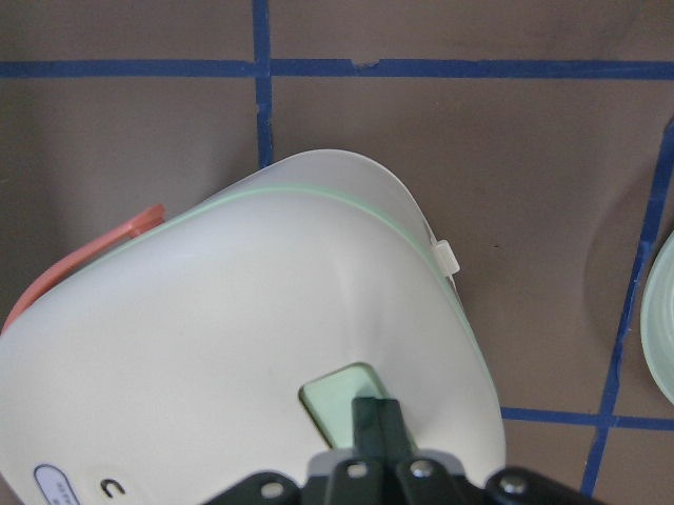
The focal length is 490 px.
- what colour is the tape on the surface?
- blue
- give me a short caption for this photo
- a black gripper reaches over a rounded white object on a taped surface.
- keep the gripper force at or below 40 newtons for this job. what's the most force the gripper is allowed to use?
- the gripper can use up to 40 newtons.
- i need the depth for point (451, 328)
(in cm) No need to be exact.
- 16 cm
- Give me the depth of point (616, 316). (in cm) No need to be exact.
- 33 cm
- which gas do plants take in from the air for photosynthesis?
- carbon dioxide
- The button at pixel (329, 400) vs point (146, 181): is the first one farther from the camera? Answer yes or no.
- No
- From where this photo was taken, how far away is point (216, 258) (cm)? No need to be exact.
- 15 cm
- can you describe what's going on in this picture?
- a large white rounded container or appliance with a pale green button and a reddish strap or handle sits on a brownish surface marked with blue tape lines. a black gripper with metal screws reaches in from the bottom, close to the button. part of a pale round object shows at the right edge.
